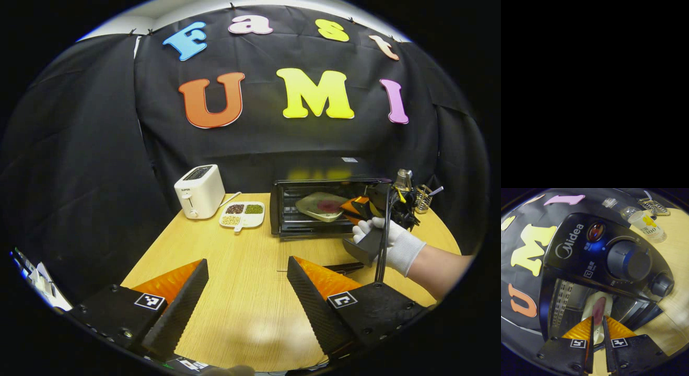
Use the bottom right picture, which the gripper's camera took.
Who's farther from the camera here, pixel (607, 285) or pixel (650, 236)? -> pixel (650, 236)
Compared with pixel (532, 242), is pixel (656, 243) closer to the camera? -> yes
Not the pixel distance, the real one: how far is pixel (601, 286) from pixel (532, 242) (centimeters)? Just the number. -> 57.1
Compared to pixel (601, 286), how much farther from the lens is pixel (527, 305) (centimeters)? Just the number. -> 43.4
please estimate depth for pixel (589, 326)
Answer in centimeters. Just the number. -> 9.6
